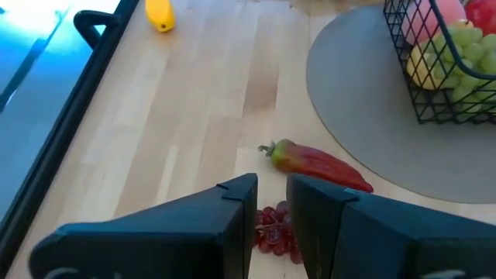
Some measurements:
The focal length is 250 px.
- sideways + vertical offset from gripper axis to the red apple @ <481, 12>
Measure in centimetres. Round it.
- Right 32 cm; up 11 cm
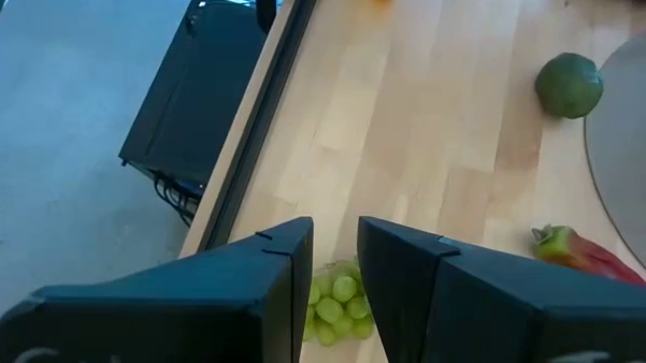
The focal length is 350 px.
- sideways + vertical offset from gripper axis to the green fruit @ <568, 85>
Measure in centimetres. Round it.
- Right 27 cm; up 2 cm
